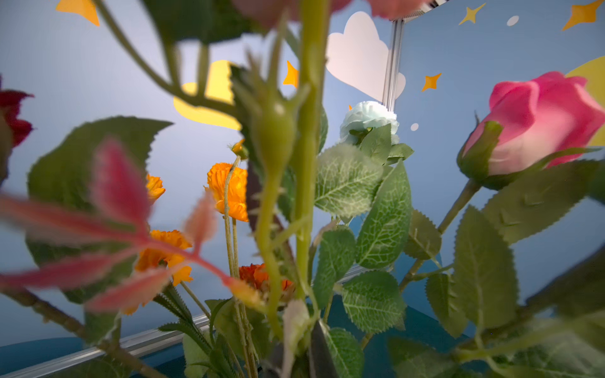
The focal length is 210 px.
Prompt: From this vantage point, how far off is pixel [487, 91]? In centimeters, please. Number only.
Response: 57.6

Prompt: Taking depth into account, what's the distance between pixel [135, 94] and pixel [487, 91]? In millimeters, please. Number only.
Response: 828

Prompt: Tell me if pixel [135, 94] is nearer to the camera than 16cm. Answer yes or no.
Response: No.

